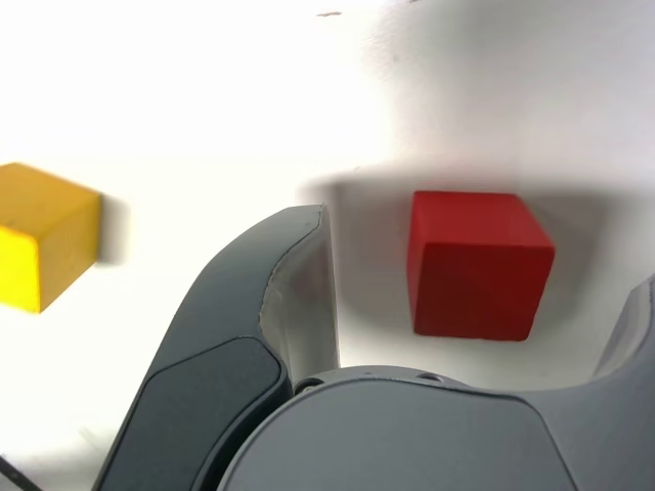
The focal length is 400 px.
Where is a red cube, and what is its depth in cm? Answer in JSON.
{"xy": [476, 265], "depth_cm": 12.7}
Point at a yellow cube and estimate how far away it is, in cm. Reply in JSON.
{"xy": [42, 250], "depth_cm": 14.5}
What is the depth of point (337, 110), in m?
0.145
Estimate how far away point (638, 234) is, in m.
0.157
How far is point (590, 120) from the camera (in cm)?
13.7
